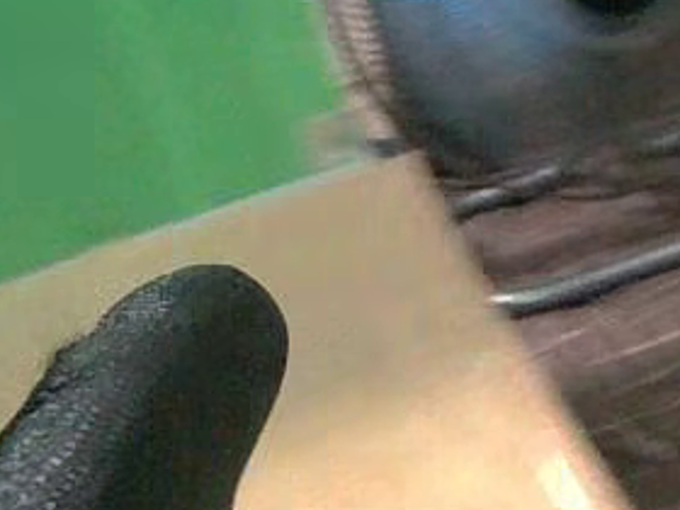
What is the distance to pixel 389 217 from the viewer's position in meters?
0.42

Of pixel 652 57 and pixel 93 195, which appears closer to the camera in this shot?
pixel 93 195

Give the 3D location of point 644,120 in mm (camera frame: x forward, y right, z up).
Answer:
(790, 251, 111)

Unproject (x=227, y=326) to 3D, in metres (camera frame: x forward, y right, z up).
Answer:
(0.092, -0.010, -0.006)

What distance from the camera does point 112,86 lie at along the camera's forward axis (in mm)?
424

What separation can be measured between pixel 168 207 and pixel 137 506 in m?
0.39

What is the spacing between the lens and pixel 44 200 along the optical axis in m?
0.44

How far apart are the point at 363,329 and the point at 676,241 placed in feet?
1.43

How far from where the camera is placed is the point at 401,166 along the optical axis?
455mm

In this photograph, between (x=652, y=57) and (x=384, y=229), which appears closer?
(x=384, y=229)

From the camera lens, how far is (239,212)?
0.46 meters

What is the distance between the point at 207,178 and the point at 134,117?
1.60 inches

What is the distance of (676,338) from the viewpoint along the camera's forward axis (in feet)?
2.12

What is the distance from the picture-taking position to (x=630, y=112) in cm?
78.5

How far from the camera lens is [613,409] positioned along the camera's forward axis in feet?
2.13

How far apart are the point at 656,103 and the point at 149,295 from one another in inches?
29.57

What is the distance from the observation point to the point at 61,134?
430 millimetres

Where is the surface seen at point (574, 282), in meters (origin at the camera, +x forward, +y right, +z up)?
(0.714, 0.173, -0.021)

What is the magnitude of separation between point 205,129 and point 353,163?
6.8cm

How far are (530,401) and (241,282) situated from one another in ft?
0.70
